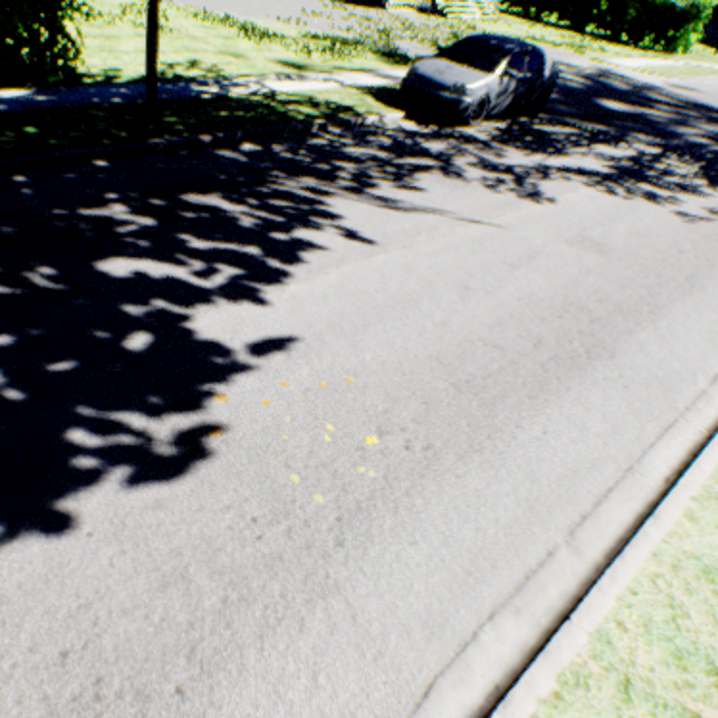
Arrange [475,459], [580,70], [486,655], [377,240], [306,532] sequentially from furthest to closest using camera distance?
[580,70], [377,240], [475,459], [306,532], [486,655]

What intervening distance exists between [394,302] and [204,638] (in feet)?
16.3

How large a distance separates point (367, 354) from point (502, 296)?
105 inches

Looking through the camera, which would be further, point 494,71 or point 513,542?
point 494,71

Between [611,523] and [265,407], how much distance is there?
3057 millimetres

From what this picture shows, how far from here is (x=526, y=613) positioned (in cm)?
439

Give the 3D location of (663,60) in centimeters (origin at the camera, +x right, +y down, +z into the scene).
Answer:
(1427, -1421, 3415)

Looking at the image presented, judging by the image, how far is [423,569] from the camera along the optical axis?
14.6ft

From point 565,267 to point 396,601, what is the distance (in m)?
6.86

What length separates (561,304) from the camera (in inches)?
342

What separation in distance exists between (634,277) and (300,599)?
7975 mm

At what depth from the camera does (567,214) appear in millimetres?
11830

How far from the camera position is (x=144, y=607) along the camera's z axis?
357cm

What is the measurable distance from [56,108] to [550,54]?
79.8ft

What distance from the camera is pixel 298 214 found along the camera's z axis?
365 inches

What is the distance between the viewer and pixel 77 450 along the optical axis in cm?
446

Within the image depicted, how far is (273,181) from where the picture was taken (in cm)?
1016

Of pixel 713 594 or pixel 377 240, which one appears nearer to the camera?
pixel 713 594

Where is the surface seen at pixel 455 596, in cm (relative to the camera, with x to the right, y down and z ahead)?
(66, 168, 434)

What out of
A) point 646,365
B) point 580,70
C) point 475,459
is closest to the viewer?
point 475,459

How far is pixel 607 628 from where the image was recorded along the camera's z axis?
4.32m

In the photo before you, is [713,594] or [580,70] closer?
[713,594]

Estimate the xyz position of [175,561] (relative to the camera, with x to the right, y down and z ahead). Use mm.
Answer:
(-1247, 1376, 3911)
